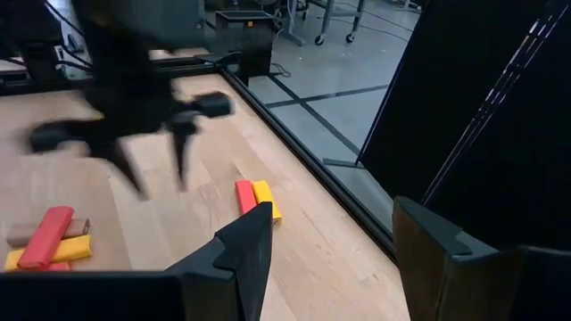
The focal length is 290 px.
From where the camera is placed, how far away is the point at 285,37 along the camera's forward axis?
3.656 metres

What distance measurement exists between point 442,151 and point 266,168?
1120 mm

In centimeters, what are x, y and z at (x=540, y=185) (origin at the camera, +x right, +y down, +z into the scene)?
(88.8, 8.2, 100.2)

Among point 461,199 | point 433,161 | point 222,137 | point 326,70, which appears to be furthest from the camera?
point 326,70

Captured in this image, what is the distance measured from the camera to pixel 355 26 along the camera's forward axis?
12.993 ft

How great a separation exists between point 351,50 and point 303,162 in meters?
3.529

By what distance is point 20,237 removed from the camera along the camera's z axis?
328 millimetres

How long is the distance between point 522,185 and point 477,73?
0.450m

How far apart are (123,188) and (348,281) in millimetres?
339

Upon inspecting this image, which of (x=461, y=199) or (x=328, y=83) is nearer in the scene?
(x=461, y=199)

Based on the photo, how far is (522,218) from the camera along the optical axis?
107.9cm

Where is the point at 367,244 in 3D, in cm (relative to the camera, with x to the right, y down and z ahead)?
(11.4, 11.7, 40.8)

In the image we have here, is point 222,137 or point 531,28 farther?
point 531,28

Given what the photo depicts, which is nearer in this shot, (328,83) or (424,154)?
(424,154)

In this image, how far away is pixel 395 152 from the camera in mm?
1604

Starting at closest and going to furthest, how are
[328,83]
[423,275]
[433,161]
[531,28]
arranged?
[423,275], [531,28], [433,161], [328,83]

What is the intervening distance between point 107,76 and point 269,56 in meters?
2.610

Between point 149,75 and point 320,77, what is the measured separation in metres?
2.787

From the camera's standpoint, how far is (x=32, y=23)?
49.6cm

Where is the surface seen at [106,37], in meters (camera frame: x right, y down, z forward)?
(-0.140, -0.097, 0.223)

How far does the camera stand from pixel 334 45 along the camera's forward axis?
3707 mm

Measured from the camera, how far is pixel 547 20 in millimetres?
895

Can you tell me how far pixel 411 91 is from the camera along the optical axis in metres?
1.442
